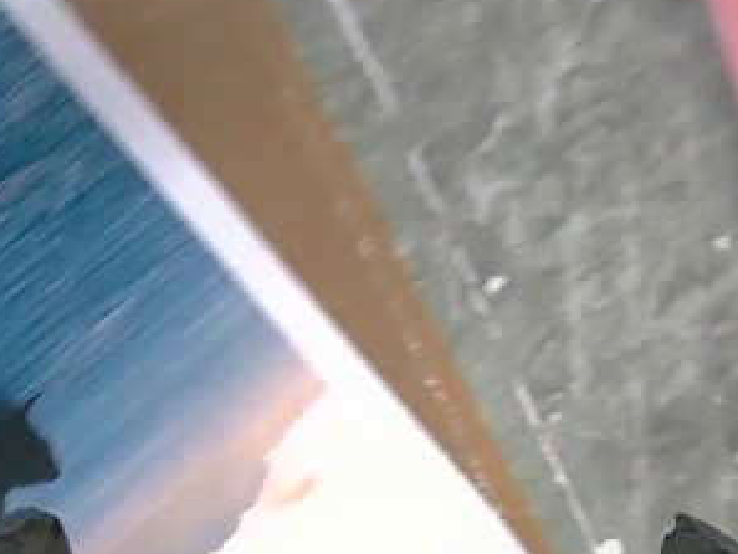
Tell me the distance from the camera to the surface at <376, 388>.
41.3 cm

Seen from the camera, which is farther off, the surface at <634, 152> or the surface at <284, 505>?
the surface at <634, 152>

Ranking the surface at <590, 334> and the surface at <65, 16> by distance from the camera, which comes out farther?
the surface at <590, 334>

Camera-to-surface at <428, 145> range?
43.4 cm

